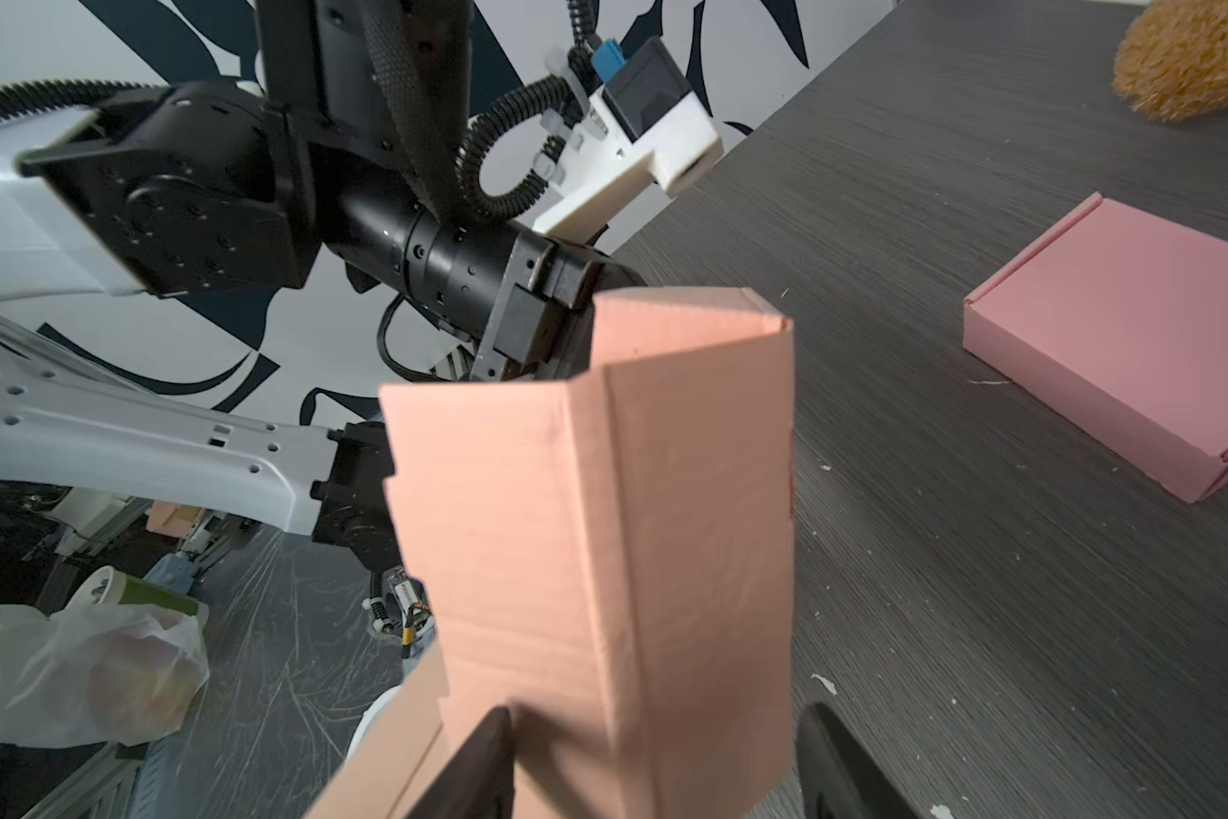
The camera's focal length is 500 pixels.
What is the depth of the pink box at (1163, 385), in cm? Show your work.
Actual size ≈ 12.2 cm
Edges: (1134, 464), (1218, 239)
Size in the image = √((1218 - 1134)² + (464 - 239)²) = 240 px
Distance from the camera = focal length · actual size / size in the image = 500 · 12.2 / 240 = 25.4 cm
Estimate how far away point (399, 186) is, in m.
0.226
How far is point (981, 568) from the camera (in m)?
0.284
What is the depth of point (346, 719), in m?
0.452
